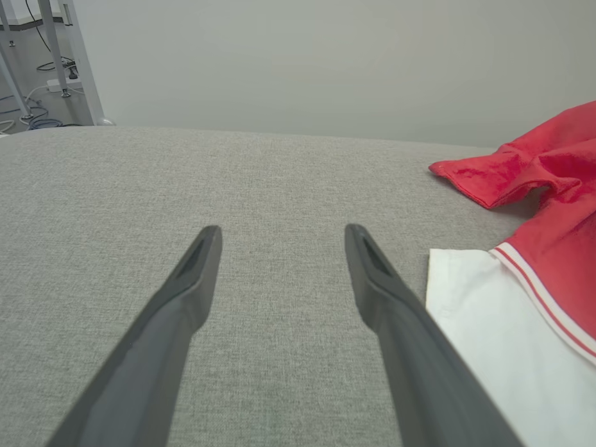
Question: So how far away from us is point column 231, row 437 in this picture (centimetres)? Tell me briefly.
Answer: Around 14.3 cm.

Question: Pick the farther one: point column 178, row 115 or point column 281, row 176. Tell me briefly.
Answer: The more distant is point column 178, row 115.

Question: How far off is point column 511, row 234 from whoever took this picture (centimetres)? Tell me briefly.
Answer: Close to 26.8 cm.

